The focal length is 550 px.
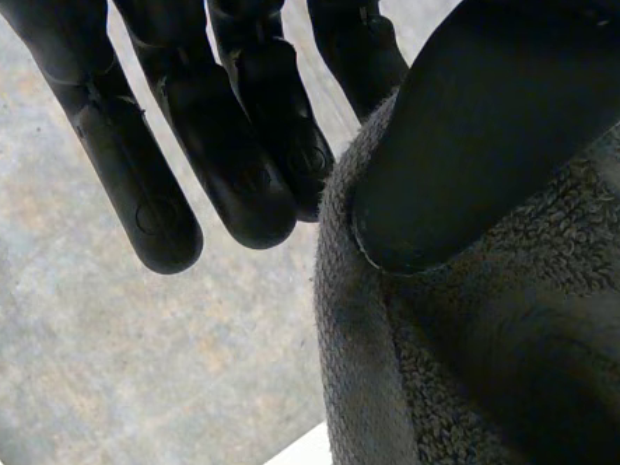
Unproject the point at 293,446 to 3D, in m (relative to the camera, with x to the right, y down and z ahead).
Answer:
(-0.021, 0.268, 0.679)

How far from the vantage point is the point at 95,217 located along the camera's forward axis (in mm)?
651

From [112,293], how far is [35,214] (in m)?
0.124

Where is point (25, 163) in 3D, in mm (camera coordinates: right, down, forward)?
(-325, -79, 638)

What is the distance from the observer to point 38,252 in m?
0.636

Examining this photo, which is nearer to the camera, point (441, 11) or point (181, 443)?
point (181, 443)

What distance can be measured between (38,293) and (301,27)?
458 mm

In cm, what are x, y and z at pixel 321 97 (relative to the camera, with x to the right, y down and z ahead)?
(1.5, -17.4, 71.7)

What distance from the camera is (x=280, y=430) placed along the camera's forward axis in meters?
0.686

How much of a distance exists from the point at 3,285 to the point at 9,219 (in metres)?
0.075

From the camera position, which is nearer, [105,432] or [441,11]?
[105,432]

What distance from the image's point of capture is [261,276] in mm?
690

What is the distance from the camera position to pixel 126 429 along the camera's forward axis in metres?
0.647

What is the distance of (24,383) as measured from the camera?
62.6 cm

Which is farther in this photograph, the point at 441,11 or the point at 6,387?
the point at 441,11

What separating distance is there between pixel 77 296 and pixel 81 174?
142 mm

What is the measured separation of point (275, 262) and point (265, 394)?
0.166 metres

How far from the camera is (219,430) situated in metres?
0.670

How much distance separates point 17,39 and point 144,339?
37.5 cm

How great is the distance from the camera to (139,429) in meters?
0.650

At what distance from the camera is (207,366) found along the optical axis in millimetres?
671
